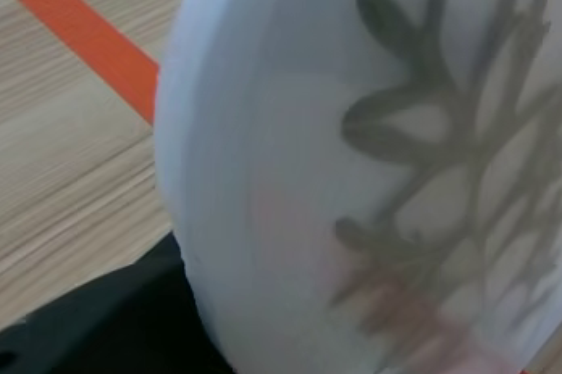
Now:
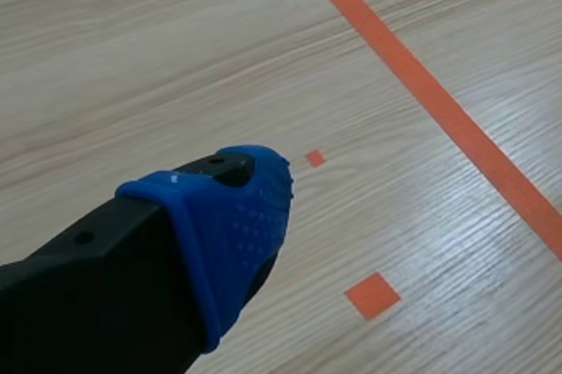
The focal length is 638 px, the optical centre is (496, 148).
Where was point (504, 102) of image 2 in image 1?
hidden
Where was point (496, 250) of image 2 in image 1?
out of view
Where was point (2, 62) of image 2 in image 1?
out of view
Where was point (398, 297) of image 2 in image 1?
out of view
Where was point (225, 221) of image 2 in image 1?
on the gripper
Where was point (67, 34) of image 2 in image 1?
out of view
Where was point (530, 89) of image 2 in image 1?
hidden
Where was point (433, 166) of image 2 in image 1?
out of view
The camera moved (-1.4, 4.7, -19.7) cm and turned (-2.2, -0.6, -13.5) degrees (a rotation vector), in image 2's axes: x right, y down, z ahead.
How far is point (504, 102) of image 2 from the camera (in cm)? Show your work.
In image 1: hidden, so can't triangulate
Estimated depth ~ 40.6 cm
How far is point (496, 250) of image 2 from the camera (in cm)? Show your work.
In image 1: out of view, so can't triangulate
Estimated depth ~ 33.7 cm
